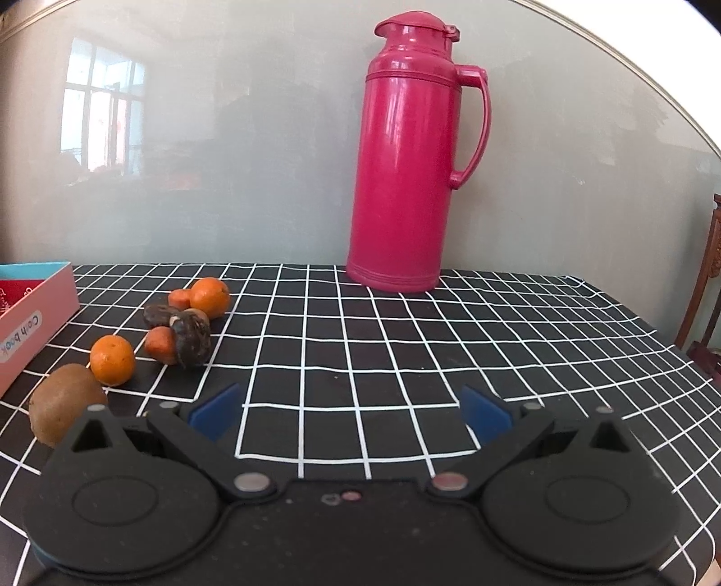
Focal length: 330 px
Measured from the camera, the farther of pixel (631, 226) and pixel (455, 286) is pixel (631, 226).
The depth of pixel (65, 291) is 0.272 m.
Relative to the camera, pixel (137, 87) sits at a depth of 0.368 m.
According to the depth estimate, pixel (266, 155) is 0.455 m from the camera.
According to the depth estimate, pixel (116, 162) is 0.414 m from the camera.
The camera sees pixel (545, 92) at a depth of 0.443 m.
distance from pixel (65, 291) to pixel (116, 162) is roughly 0.271 m
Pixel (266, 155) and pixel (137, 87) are 0.267 m apart.
